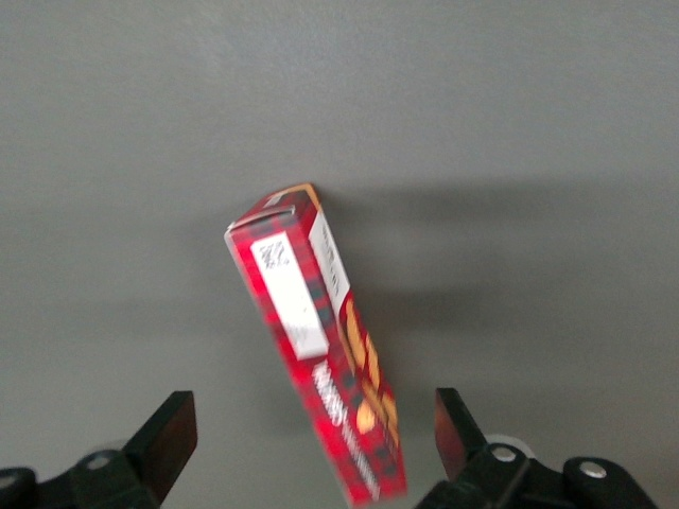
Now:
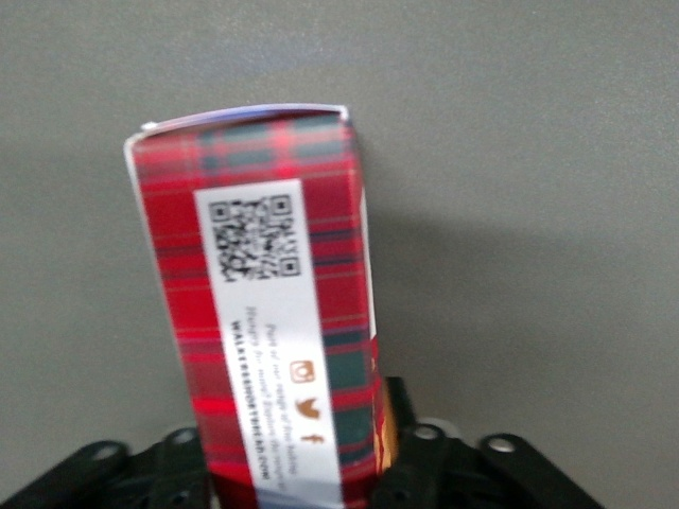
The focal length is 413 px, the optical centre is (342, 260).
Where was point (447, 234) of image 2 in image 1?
[370, 225]
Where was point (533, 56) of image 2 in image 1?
[390, 125]
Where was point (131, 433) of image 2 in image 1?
[230, 361]
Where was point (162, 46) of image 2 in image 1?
[206, 163]
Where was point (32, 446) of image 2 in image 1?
[183, 375]
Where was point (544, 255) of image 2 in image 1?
[428, 225]
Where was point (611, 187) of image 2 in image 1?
[455, 181]
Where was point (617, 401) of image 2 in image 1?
[498, 300]
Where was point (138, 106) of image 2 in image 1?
[200, 194]
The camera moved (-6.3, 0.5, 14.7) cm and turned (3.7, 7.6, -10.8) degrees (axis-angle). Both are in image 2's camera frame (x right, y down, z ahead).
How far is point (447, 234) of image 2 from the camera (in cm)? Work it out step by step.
In image 1: (370, 225)
Lens distortion: small
Without the rotation = (370, 225) rotated by (-3.7, -7.6, 10.8) degrees = (319, 252)
Parallax in x = 319 - 447 = -128 px
Pixels from centre = 319 - 342 = -23 px
Depth = (focal length * move right - pixels from centre * move ahead) / parallax = (413 * (-6.3) - (-23) * 14.7) / (-128) = (-2601.9 - (-338.1)) / (-128) = -2263.8 / (-128) = 17.7 cm
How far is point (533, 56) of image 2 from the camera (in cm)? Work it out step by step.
In image 1: (390, 125)
Lens distortion: small
Without the rotation = (390, 125) rotated by (-3.7, -7.6, 10.8) degrees = (356, 161)
Parallax in x = 356 - 533 = -177 px
Pixels from centre = 356 - 342 = 14 px
Depth = (focal length * move right - pixels from centre * move ahead) / parallax = (413 * (-6.3) - 14 * 14.7) / (-177) = (-2601.9 - 205.8) / (-177) = -2807.7 / (-177) = 15.9 cm
